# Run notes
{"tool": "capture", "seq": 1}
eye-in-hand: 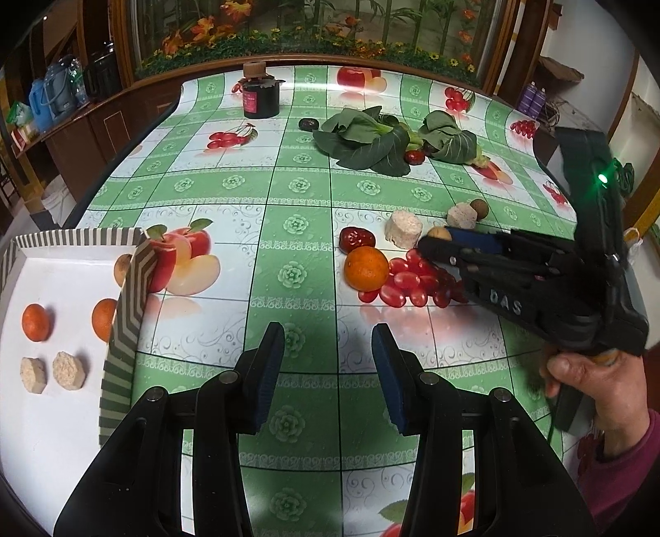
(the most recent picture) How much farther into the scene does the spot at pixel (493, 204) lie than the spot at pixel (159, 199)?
approximately 47 millimetres
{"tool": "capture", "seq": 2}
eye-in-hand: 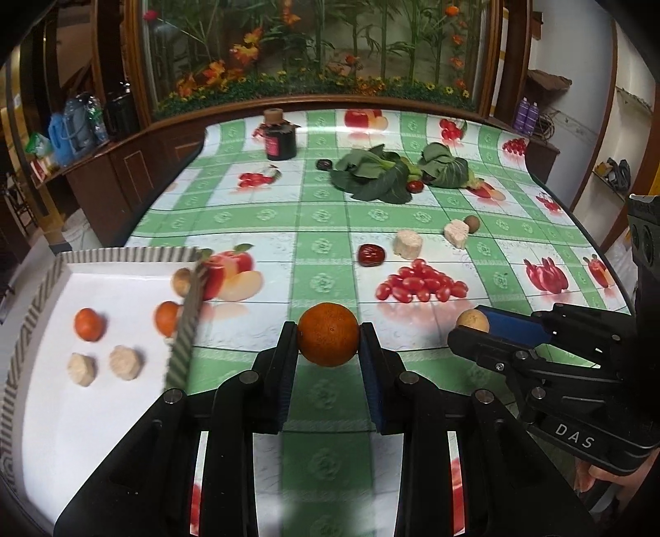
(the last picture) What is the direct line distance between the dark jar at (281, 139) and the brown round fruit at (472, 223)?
approximately 324 millimetres
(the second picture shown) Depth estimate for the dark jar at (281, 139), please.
approximately 385 millimetres
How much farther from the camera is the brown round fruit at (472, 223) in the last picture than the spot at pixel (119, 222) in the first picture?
79 millimetres
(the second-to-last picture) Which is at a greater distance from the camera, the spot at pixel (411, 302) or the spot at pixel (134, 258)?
the spot at pixel (411, 302)
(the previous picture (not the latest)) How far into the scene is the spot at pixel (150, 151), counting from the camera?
approximately 270 millimetres
